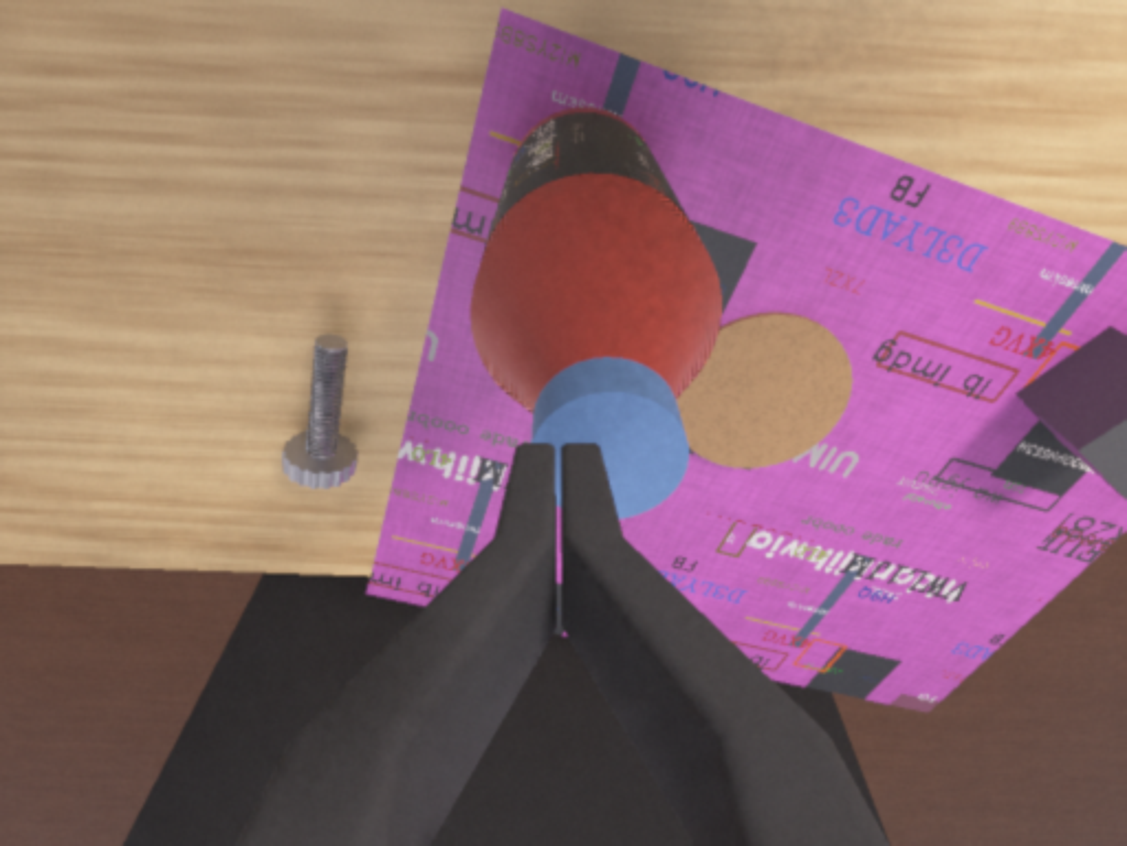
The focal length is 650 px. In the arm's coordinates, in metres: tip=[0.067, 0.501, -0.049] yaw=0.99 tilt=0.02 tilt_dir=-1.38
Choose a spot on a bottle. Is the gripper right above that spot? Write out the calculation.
Bottle: at (597, 300)
Where the gripper would land: (558, 454)
Gap right in the picture ≈ 0.009 m
Gap up in the picture ≈ 0.017 m
Picture right, in the arm's axes = (cos(yaw), sin(yaw)) = (cos(0.99), sin(0.99)) = (0.549, 0.836)
Picture up, in the arm's axes = (-sin(yaw), cos(yaw)) = (-0.836, 0.549)
Move = gap right × picture right + gap up × picture up = 0.009 × (0.549, 0.836) + 0.017 × (-0.836, 0.549) = (-0.009, 0.017) m
Target = tip + move = (0.067, 0.501) + (-0.009, 0.017) = (0.058, 0.518) m
Length of the move = √((-0.009)² + 0.017²) = 0.019 m
Lined up (within 0.02 m)? 0.019 < 0.02, so yes
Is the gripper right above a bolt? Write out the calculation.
Bolt: at (322, 446)
Where the gripper would land: (558, 454)
Gap right in the picture ≈ -0.125 m
Gap up in the picture ≈ -0.125 m
Picture right, in the arm's axes = (cos(yaw), sin(yaw)) = (cos(0.99), sin(0.99)) = (0.549, 0.836)
Picture up, in the arm's axes = (-sin(yaw), cos(yaw)) = (-0.836, 0.549)
Move = gap right × picture right + gap up × picture up = -0.125 × (0.549, 0.836) + (-0.125) × (-0.836, 0.549) = (0.036, -0.173) m
Target = tip + move = (0.067, 0.501) + (0.036, -0.173) = (0.103, 0.328) m
Length of the move = √(0.036² + (-0.173)²) = 0.177 m
Lined up (within 0.02 m)? 0.177 ≥ 0.02, so no
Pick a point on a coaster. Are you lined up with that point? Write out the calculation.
Coaster: at (767, 391)
Where the gripper would land: (558, 454)
Gap right in the picture ≈ 0.110 m
Gap up in the picture ≈ -0.105 m (measured in the arm's xy plane; from this camera angle, the point appears above the landing spot)
Picture right, in the arm's axes = (cos(yaw), sin(yaw)) = (cos(0.99), sin(0.99)) = (0.549, 0.836)
Picture up, in the arm's axes = (-sin(yaw), cos(yaw)) = (-0.836, 0.549)
Move = gap right × picture right + gap up × picture up = 0.110 × (0.549, 0.836) + (-0.105) × (-0.836, 0.549) = (0.148, 0.034) m
Target = tip + move = (0.067, 0.501) + (0.148, 0.034) = (0.215, 0.535) m
Length of the move = √(0.148² + 0.034²) = 0.152 m
Lined up (within 0.02 m)? 0.152 ≥ 0.02, so no
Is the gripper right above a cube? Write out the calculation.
Cube: at (1088, 404)
Where the gripper would land: (558, 454)
Gap right in the picture ≈ 0.258 m
Gap up in the picture ≈ -0.095 m (measured in the arm's xy plane; from this camera angle, the point appears above the landing spot)
Picture right, in the arm's axes = (cos(yaw), sin(yaw)) = (cos(0.99), sin(0.99)) = (0.549, 0.836)
Picture up, in the arm's axes = (-sin(yaw), cos(yaw)) = (-0.836, 0.549)
Move = gap right × picture right + gap up × picture up = 0.258 × (0.549, 0.836) + (-0.095) × (-0.836, 0.549) = (0.221, 0.164) m
Target = tip + move = (0.067, 0.501) + (0.221, 0.164) = (0.288, 0.665) m
Length of the move = √(0.221² + 0.164²) = 0.275 m
Lined up (within 0.02 m)? 0.275 ≥ 0.02, so no
